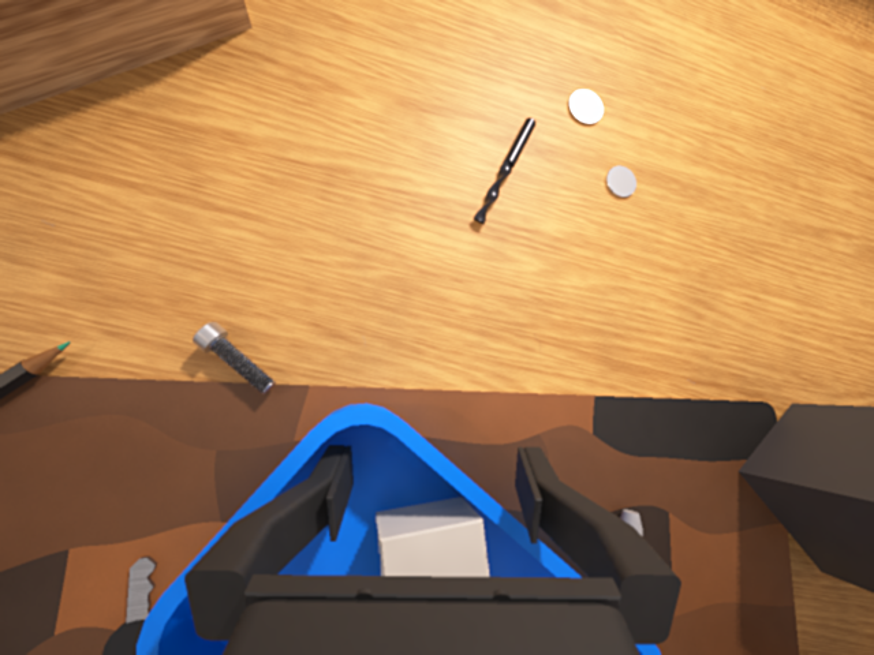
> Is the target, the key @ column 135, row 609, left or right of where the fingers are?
left
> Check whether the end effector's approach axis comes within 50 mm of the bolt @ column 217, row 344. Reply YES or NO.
NO
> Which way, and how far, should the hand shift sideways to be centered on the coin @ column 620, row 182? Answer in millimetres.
108 to the right
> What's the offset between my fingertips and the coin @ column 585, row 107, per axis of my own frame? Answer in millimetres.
88 to the right, 162 up, 118 forward
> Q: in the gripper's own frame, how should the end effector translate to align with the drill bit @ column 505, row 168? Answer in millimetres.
38 to the right, 125 up
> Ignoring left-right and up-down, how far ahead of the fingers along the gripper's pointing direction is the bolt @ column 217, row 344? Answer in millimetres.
15
